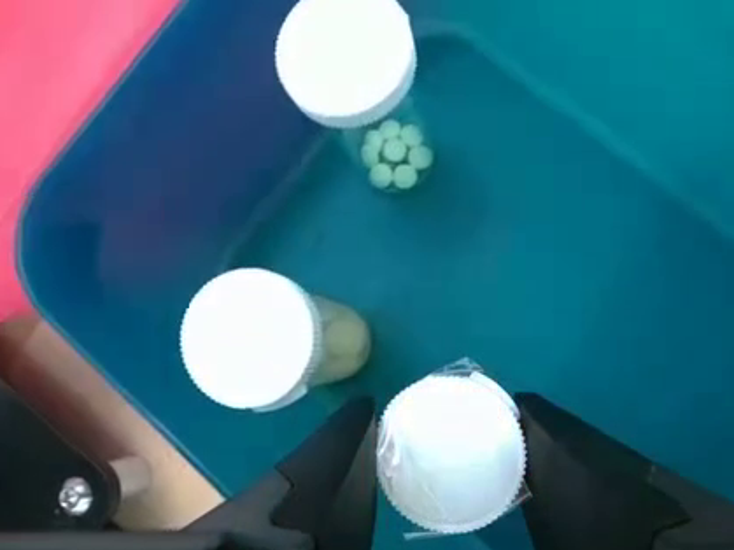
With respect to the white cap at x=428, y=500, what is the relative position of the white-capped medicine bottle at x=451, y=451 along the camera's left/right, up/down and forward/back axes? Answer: 0.4 cm right, 0.8 cm up, 0.1 cm forward
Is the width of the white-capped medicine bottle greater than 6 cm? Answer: no
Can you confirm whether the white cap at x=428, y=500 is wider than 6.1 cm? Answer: no
